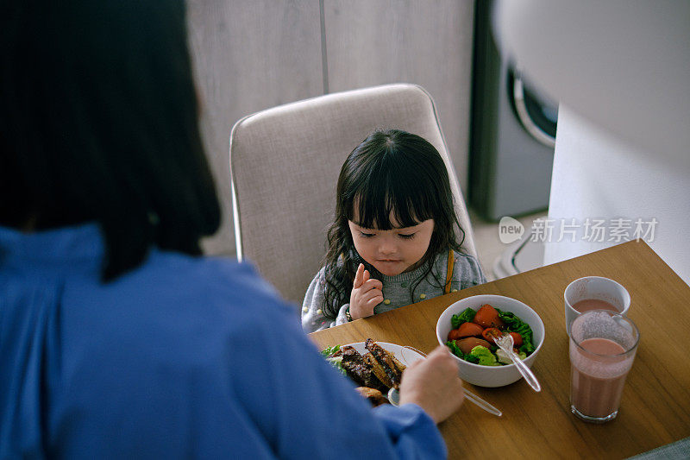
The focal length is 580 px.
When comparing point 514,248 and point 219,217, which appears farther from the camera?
point 514,248

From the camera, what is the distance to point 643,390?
0.91 meters

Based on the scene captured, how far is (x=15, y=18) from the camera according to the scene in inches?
16.5

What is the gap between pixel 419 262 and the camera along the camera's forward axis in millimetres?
1332

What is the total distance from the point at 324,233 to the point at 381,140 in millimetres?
312

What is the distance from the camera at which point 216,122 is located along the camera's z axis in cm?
231

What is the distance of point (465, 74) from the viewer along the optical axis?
252 centimetres

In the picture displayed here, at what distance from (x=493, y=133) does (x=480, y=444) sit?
6.15ft

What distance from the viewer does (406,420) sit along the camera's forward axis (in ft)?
2.31

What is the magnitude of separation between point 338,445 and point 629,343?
52 cm

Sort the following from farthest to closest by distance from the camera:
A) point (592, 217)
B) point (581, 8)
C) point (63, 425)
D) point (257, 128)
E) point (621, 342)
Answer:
point (592, 217) → point (257, 128) → point (621, 342) → point (63, 425) → point (581, 8)

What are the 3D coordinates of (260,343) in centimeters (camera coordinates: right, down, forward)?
(-7, 9, 48)

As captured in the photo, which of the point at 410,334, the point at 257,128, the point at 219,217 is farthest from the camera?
the point at 257,128

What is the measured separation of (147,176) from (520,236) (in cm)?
231

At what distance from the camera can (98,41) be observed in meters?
0.44

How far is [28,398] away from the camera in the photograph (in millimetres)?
442

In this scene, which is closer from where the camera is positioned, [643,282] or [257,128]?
[643,282]

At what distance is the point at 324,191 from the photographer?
4.64 ft

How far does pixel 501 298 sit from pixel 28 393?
774 mm

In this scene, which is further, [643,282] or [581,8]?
[643,282]

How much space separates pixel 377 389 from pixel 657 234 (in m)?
0.89

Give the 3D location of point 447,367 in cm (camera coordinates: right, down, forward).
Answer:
(15, 20, 82)

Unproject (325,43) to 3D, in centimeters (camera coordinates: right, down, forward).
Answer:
(-8, -74, 230)
